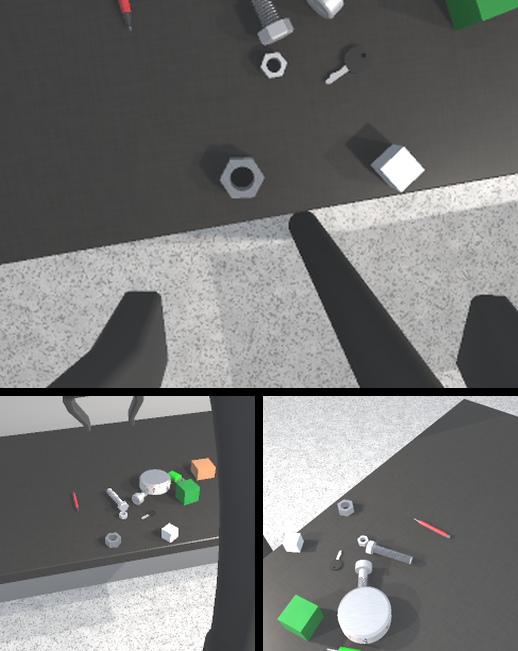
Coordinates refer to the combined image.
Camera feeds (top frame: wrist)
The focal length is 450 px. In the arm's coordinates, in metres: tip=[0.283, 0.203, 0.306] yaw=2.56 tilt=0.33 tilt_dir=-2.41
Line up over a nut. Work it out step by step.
Nut: pixel (246, 190)
Going straight down, the gripper lands at: (257, 171)
Offset right in the picture ≈ -0.009 m
Offset up in the picture ≈ -0.015 m
Picture right, in the arm's axes = (cos(yaw), sin(yaw)) = (cos(2.56), sin(2.56)) = (-0.836, 0.549)
Picture up, in the arm's axes = (-sin(yaw), cos(yaw)) = (-0.549, -0.836)
Move = offset right × picture right + offset up × picture up = -0.009 × (-0.836, 0.549) + (-0.015) × (-0.549, -0.836) = (0.016, 0.008) m
Target = tip + move = (0.283, 0.203) + (0.016, 0.008) = (0.299, 0.211) m
Length of the move = √(0.016² + 0.008²) = 0.018 m
Lined up to begin with (within 0.02 m)? 0.018 < 0.02, so yes
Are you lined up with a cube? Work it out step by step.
Cube: pixel (397, 168)
Going straight down, the gripper lands at: (257, 171)
Offset right in the picture ≈ 0.116 m
Offset up in the picture ≈ 0.006 m
Picture right, in the arm's axes = (cos(yaw), sin(yaw)) = (cos(2.56), sin(2.56)) = (-0.836, 0.549)
Picture up, in the arm's axes = (-sin(yaw), cos(yaw)) = (-0.549, -0.836)
Move = offset right × picture right + offset up × picture up = 0.116 × (-0.836, 0.549) + 0.006 × (-0.549, -0.836) = (-0.100, 0.059) m
Target = tip + move = (0.283, 0.203) + (-0.100, 0.059) = (0.183, 0.262) m
Length of the move = √((-0.100)² + 0.059²) = 0.116 m
Lined up (within 0.02 m)? 0.116 ≥ 0.02, so no
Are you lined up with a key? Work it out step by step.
Key: pixel (353, 62)
Going straight down, the gripper lands at: (257, 171)
Offset right in the picture ≈ 0.081 m
Offset up in the picture ≈ 0.093 m
Picture right, in the arm's axes = (cos(yaw), sin(yaw)) = (cos(2.56), sin(2.56)) = (-0.836, 0.549)
Picture up, in the arm's axes = (-sin(yaw), cos(yaw)) = (-0.549, -0.836)
Move = offset right × picture right + offset up × picture up = 0.081 × (-0.836, 0.549) + 0.093 × (-0.549, -0.836) = (-0.119, -0.033) m
Target = tip + move = (0.283, 0.203) + (-0.119, -0.033) = (0.164, 0.170) m
Length of the move = √((-0.119)² + (-0.033)²) = 0.123 m
Lined up (within 0.02 m)? 0.123 ≥ 0.02, so no
